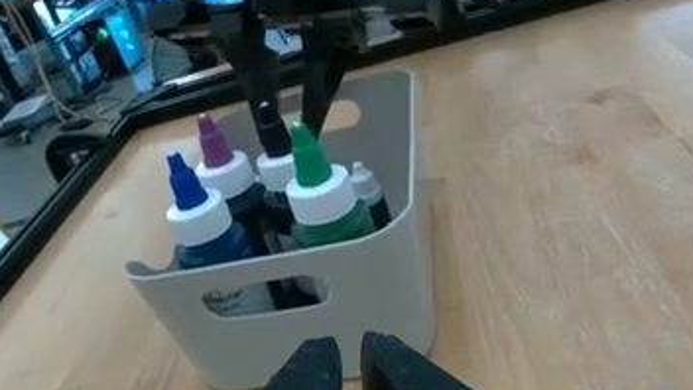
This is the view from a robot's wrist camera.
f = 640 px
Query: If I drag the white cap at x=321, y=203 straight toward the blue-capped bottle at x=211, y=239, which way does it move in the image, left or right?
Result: left
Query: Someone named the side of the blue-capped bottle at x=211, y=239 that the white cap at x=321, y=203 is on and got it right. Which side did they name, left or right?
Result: right
